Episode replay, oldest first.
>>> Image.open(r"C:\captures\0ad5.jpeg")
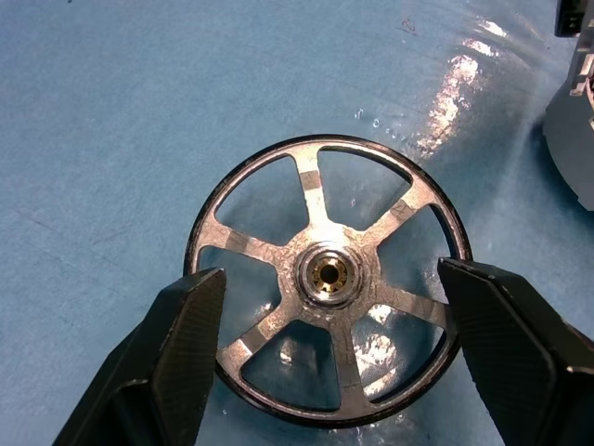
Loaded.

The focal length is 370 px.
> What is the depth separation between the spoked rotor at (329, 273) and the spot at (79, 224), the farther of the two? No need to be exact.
5 cm
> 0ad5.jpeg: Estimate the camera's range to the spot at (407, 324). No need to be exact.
13 cm
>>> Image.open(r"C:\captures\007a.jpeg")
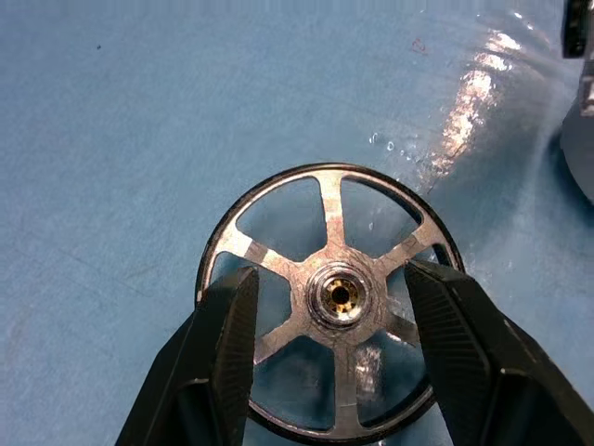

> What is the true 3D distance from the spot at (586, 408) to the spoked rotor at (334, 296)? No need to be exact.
6 cm
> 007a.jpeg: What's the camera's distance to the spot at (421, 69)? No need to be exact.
19 cm
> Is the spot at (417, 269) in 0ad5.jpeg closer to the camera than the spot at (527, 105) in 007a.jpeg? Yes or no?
yes
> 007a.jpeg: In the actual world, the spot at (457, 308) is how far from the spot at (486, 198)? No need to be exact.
10 cm
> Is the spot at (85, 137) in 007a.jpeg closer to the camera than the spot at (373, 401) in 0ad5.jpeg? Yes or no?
no
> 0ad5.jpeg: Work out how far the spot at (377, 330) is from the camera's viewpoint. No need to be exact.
12 cm
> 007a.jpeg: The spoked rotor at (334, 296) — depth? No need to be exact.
10 cm
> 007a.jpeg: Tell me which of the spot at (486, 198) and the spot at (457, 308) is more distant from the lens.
the spot at (486, 198)
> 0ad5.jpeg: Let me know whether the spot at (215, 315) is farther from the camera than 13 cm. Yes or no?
no
